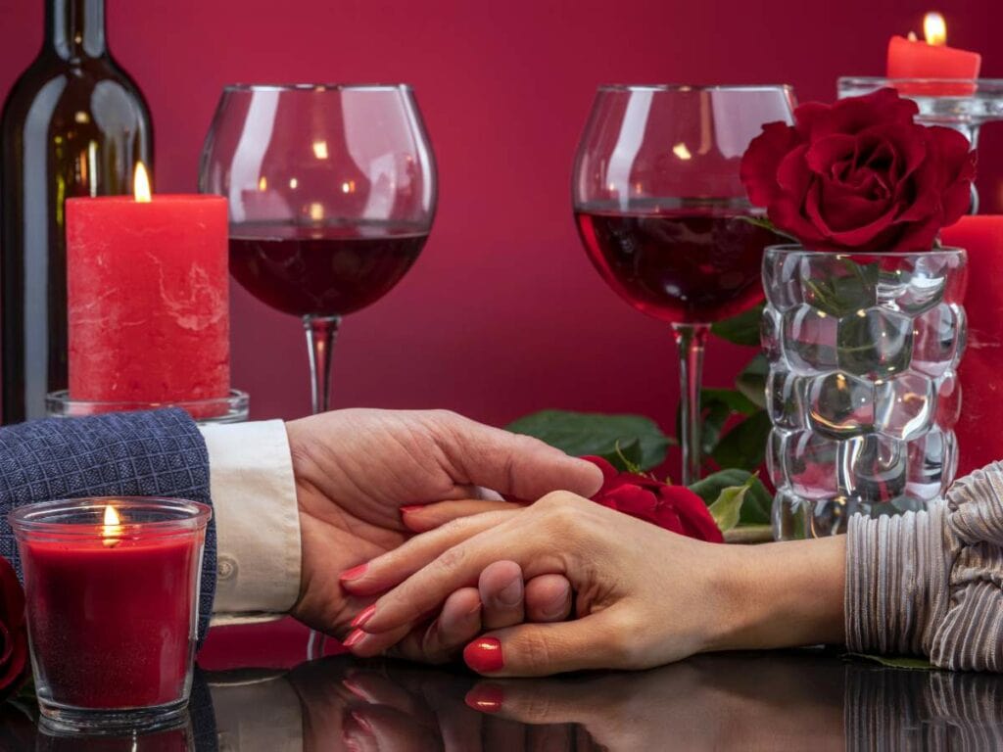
In the real world, how wide is the glass votive holder at x=112, y=609, in centimetres?
=> Approx. 7.4 centimeters
From the camera, how far is the white shirt cuff, in centimetres?
=> Approx. 90.8 centimeters
the wine glass at x=319, y=205 how wide
Give it in centimetres.
=> Approx. 10.0 centimeters
Before I do anything, I need to know how wide the small red candle at x=149, y=298 is. Give it in centimetres.
=> Approx. 6.0 centimeters
Quick check: width of the clear textured vase at x=861, y=382, in centimetres?
=> Approx. 7.1 centimeters
Sanity check: how long is the white shirt cuff really, in centimetres?
=> Approx. 7.2 centimeters
Please identify which of the glass votive holder at x=112, y=609 and the clear textured vase at x=861, y=382 is nearest the camera.
=> The glass votive holder
what is distance of the wine glass at x=319, y=205 to the camera
Give it in centimetres.
=> Approx. 103.4 centimeters
